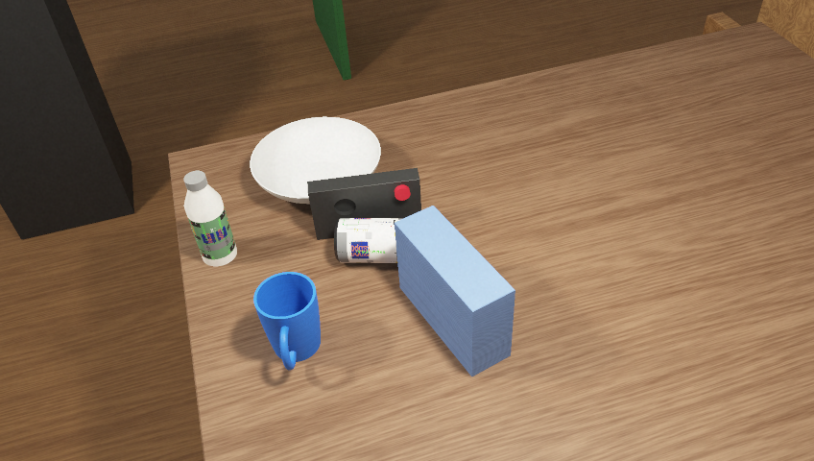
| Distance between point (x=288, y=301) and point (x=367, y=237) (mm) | 147 |
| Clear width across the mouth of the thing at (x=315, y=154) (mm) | 210 |
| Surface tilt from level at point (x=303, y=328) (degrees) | 87 |
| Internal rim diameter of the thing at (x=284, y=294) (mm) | 71 |
